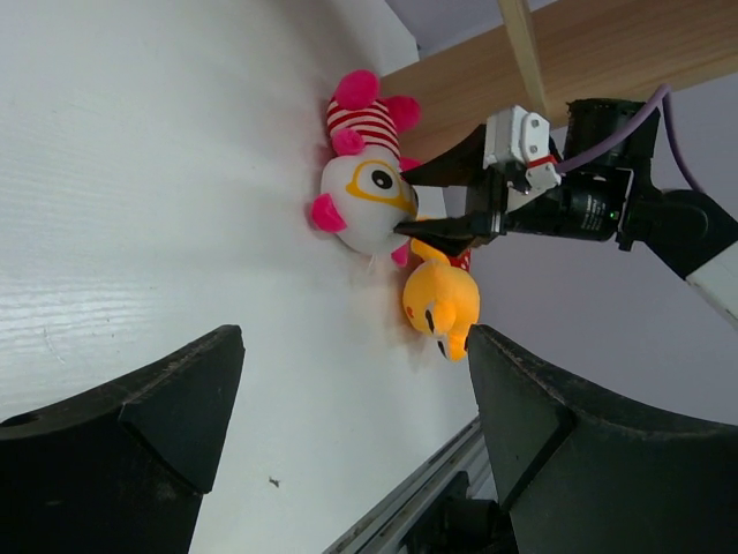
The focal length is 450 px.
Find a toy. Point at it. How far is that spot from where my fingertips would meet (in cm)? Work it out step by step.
Where the fingertips would meet: at (354, 332), depth ≈ 14.9 cm
Toy: at (442, 293), depth ≈ 52.6 cm
Ahead = object depth - fingertip depth = 52.6 - 14.9 = 37.7 cm
Right of the fingertips ≈ 8.7 cm
Down from the fingertips ≈ -0.4 cm
Straight-line distance = √(ahead² + right² + down²) = √(37.7² + 8.7² + (-0.4)²) = 38.7 cm
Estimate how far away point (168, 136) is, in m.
0.298
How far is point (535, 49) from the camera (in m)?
0.471
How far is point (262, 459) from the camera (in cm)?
31.9
